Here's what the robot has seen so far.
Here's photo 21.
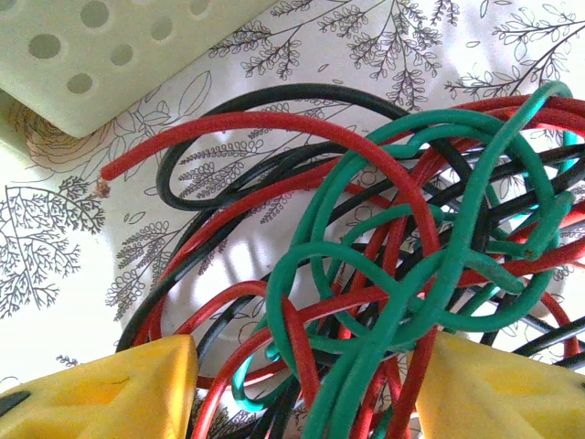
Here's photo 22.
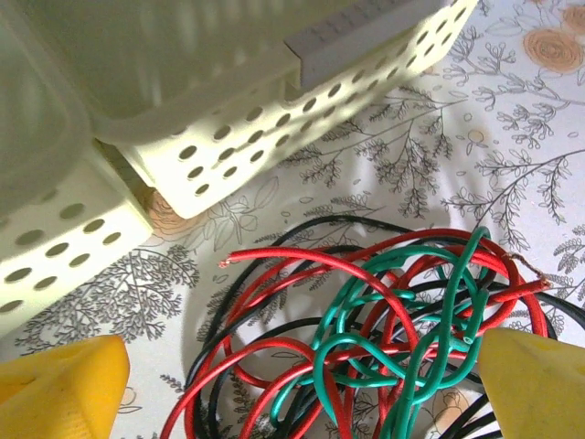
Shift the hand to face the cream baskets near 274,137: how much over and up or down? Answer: left by 1.2 cm; up by 3.5 cm
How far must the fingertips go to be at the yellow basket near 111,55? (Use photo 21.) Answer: approx. 10.0 cm
